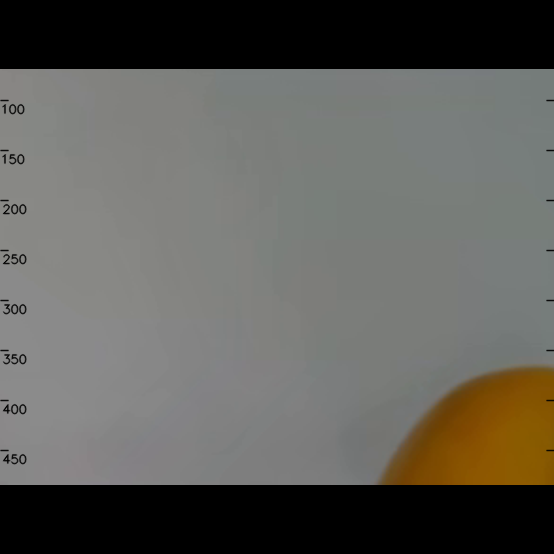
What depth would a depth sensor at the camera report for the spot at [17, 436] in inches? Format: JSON {"value_in": 14.6}
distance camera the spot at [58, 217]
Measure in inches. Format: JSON {"value_in": 17.0}
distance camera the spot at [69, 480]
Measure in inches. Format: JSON {"value_in": 14.5}
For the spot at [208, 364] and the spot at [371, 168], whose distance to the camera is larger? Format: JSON {"value": "spot at [371, 168]"}
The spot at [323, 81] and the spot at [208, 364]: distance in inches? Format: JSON {"value_in": 6.9}
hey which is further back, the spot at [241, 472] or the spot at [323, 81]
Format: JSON {"value": "spot at [323, 81]"}
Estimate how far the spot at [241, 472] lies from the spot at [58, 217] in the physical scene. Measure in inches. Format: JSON {"value_in": 4.8}
